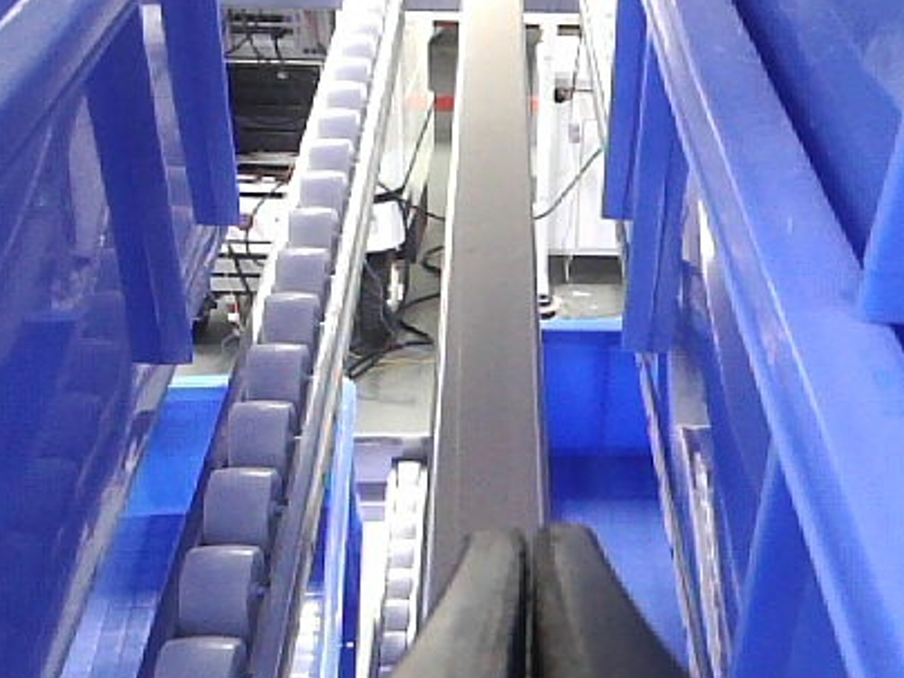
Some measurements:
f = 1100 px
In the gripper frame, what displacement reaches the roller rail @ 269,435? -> left: 8.9 centimetres / down: 10.8 centimetres / forward: 26.0 centimetres
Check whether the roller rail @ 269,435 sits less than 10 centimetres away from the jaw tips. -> no
